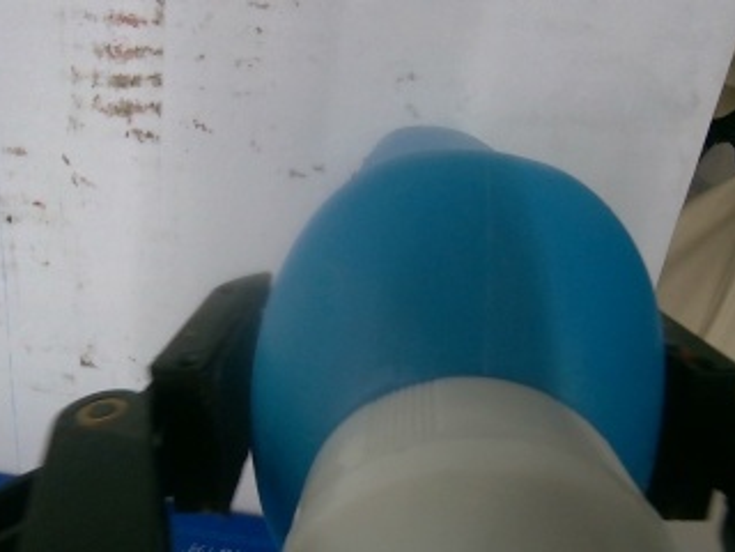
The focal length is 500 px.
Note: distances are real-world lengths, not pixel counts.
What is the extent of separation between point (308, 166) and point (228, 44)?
5.9 centimetres

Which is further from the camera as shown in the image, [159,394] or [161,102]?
[161,102]

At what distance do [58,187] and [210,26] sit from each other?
0.100 metres

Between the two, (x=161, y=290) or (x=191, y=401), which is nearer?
(x=191, y=401)

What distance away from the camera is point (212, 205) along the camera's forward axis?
0.222m

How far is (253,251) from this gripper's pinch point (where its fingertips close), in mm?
130

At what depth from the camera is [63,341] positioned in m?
0.246

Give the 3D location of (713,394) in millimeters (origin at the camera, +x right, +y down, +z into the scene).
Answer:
(54, 18, 77)

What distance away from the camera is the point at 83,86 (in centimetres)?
21.2

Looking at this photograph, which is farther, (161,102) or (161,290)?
(161,290)

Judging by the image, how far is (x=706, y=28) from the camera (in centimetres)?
19.3

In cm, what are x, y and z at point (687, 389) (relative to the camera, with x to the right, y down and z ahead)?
(5.1, 1.8, 7.8)

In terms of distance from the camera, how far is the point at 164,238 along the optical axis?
0.228 metres

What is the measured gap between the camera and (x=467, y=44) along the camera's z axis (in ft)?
0.657

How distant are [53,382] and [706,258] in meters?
0.412

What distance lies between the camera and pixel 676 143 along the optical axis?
8.03 inches

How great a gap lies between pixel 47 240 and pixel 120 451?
21.0 centimetres

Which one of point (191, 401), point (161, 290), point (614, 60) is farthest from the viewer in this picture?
point (161, 290)

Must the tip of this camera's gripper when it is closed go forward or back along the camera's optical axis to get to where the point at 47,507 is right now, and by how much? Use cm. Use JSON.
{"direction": "back", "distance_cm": 5.8}

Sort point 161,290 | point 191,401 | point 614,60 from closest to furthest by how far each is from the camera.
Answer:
point 191,401
point 614,60
point 161,290

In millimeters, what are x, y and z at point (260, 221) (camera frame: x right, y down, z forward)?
(-48, -24, 223)

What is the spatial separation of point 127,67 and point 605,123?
0.201 m

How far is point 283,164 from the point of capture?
216mm

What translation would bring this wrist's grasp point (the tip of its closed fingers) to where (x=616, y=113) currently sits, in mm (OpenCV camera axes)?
(92, -74, 90)

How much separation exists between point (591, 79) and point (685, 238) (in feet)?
0.698

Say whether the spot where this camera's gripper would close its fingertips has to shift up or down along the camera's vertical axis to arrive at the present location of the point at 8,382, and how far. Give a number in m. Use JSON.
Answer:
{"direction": "down", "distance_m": 0.048}

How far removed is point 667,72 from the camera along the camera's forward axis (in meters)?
0.198
